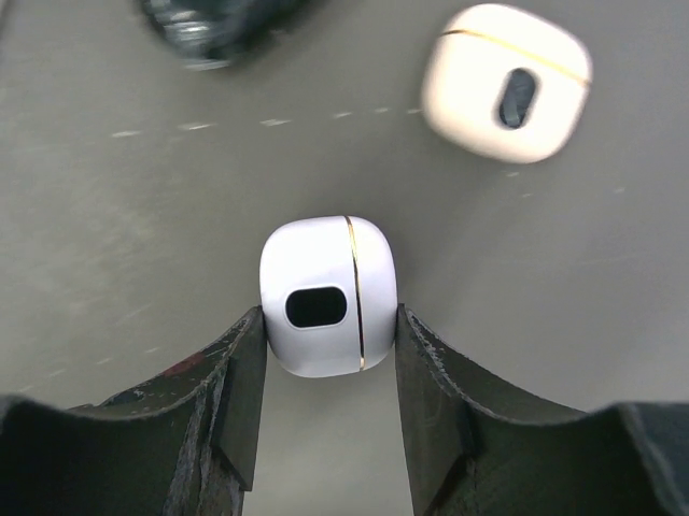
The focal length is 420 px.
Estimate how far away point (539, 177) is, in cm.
16.5
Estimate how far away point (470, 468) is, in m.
0.063
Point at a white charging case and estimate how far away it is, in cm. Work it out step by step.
Pixel: (324, 270)
Opposite edges: (321, 217), (337, 375)
Apparent span = √((337 - 321)² + (375 - 217)²) = 159 px
Real span ≈ 5.2 cm
Depth = focal length · real span / apparent span = 420 · 5.2 / 159 = 13.7 cm
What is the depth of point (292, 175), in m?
0.151
